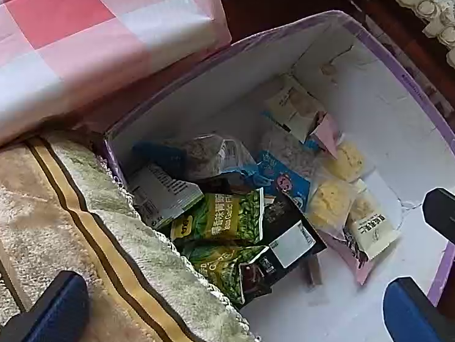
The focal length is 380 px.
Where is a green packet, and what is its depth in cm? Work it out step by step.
Pixel: (222, 217)
Edges: (178, 217), (263, 216)
Size in pixels = √((263 - 178)² + (217 - 216)²) = 85 px
Actual size ≈ 6.5 cm
Distance = focal length · actual size / size in pixels = 380 · 6.5 / 85 = 29.1 cm
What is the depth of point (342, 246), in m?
0.365
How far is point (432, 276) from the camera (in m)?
0.291
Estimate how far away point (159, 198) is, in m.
0.277
